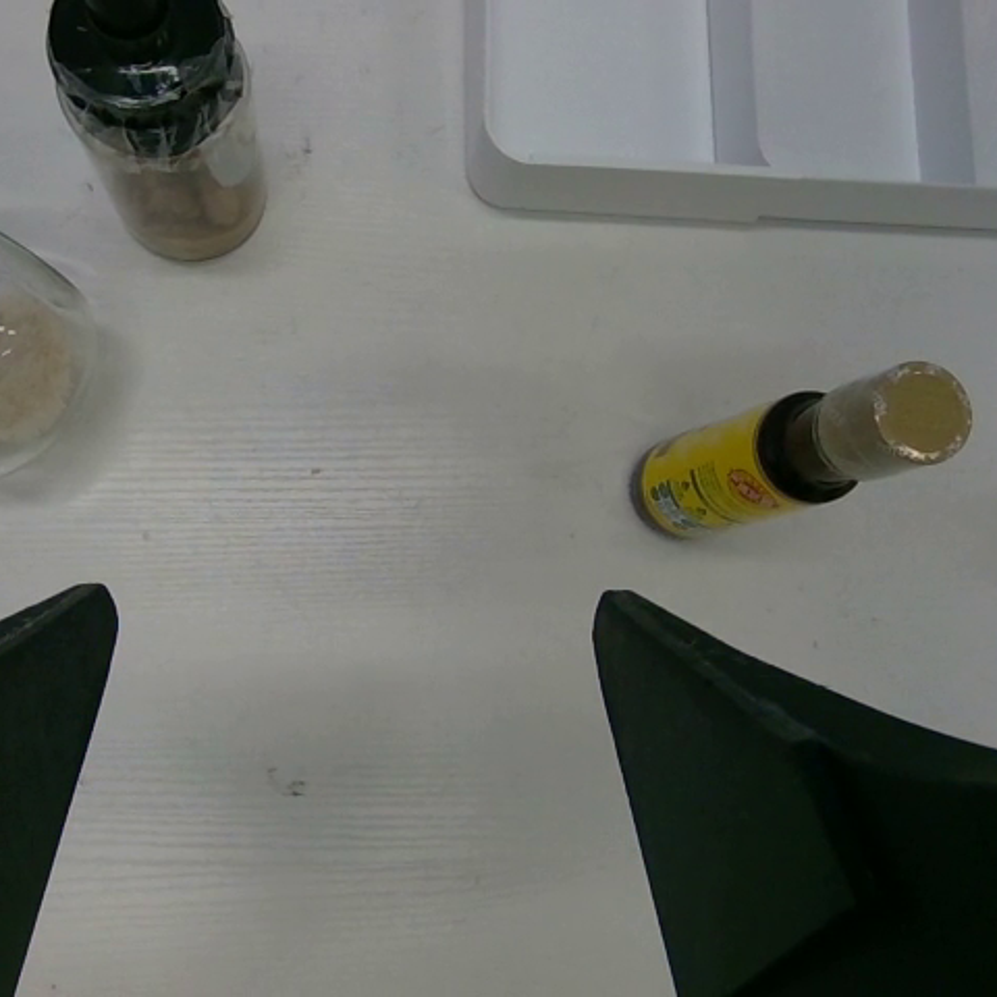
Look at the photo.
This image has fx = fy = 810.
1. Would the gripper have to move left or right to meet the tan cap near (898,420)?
right
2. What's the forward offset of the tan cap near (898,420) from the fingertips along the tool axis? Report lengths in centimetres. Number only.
6.8
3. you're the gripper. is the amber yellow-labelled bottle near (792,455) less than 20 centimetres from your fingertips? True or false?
True.
